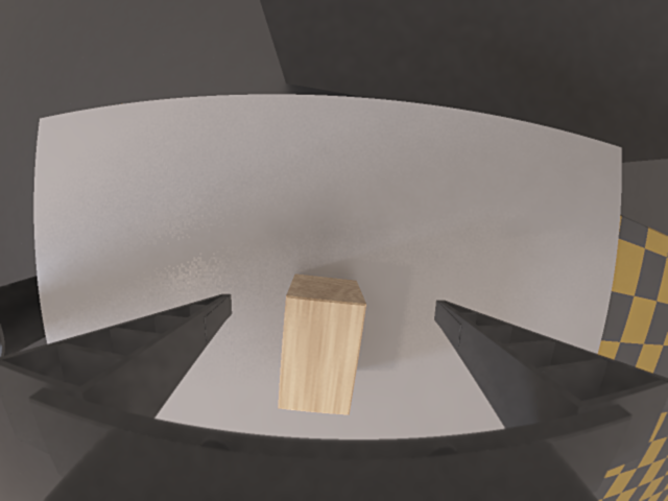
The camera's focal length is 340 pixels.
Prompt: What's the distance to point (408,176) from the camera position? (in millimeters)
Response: The camera is 273 millimeters from point (408,176).

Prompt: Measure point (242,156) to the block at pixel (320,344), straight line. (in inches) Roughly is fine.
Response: I'd say 6 inches.

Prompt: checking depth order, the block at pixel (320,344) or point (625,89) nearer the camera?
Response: The block at pixel (320,344).

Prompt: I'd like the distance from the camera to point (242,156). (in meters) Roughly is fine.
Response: Around 0.27 meters.

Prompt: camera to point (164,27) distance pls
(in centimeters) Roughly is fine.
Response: Approximately 108 centimeters.

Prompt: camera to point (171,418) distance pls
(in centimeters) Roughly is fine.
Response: Somewhere near 30 centimeters.

